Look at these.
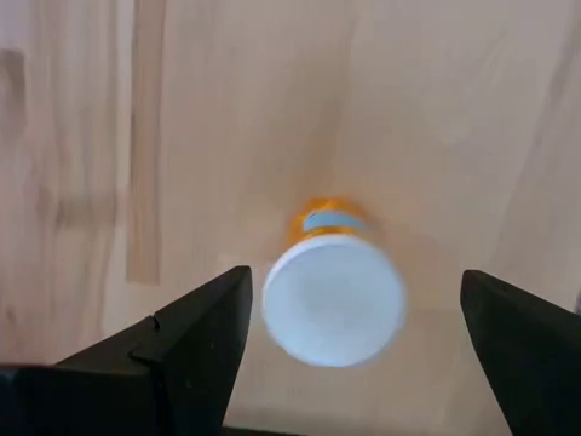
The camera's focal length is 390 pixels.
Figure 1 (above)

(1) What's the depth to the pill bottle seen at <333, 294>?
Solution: 124 mm.
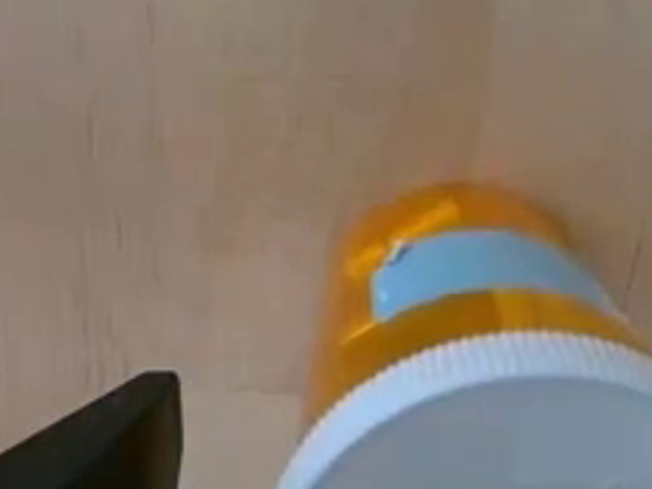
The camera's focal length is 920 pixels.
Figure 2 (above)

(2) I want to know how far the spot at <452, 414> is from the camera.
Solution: 67 mm.
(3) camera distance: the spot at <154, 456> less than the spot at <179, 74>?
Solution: Yep.
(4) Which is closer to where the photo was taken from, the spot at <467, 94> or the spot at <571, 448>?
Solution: The spot at <571, 448>.
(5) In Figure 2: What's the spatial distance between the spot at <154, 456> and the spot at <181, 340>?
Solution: 52 mm.
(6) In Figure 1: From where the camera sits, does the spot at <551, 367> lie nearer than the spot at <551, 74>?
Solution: Yep.
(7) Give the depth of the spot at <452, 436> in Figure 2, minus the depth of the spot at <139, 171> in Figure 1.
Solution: -117 mm.
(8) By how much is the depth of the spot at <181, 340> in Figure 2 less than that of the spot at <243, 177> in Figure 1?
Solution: 37 mm.
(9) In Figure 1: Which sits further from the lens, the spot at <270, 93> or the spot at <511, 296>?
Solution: The spot at <270, 93>.
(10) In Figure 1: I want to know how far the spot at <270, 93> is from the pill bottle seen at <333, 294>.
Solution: 94 mm.
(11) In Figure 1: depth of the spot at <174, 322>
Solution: 73 mm.
